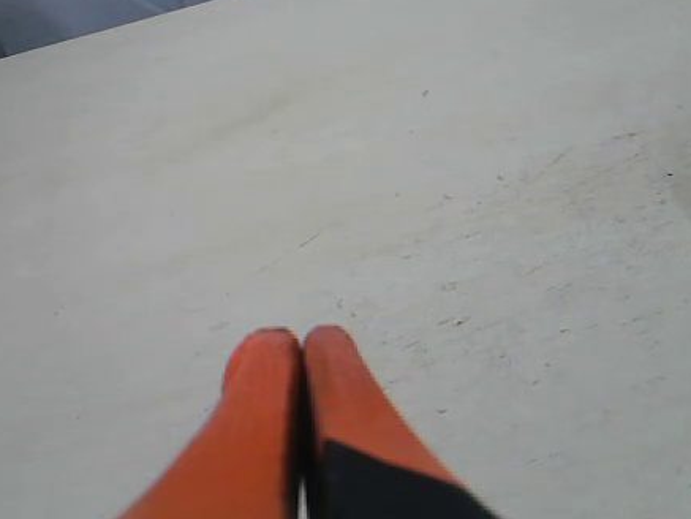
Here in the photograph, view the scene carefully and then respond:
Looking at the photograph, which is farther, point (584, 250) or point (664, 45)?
point (664, 45)

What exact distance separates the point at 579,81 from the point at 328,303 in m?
0.201

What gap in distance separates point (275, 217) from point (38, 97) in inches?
11.22

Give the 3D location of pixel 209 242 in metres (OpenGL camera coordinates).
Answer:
(-0.072, 0.009, -0.406)

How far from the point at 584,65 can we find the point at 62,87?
0.383 metres

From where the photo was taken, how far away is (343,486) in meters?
0.078

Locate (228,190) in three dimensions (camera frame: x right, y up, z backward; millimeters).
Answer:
(-66, 39, -437)

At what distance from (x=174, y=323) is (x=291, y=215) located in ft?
0.277

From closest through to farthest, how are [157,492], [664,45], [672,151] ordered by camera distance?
[157,492], [672,151], [664,45]

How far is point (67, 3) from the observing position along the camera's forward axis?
69.0 centimetres

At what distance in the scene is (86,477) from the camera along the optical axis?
0.317 meters

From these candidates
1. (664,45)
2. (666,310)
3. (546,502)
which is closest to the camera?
(546,502)

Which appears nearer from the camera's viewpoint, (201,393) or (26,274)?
(201,393)

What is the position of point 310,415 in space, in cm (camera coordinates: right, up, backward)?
(-0.4, -1.9, -10.0)

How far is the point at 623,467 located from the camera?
0.904 feet

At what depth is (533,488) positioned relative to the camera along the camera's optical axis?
0.276m

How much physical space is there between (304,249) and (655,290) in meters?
0.157

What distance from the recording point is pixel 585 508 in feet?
0.880

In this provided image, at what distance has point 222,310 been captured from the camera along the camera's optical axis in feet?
1.205

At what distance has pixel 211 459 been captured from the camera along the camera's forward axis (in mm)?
82

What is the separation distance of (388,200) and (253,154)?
102mm

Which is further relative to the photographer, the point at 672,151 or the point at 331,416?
the point at 672,151

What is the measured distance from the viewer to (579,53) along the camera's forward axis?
1.514 feet
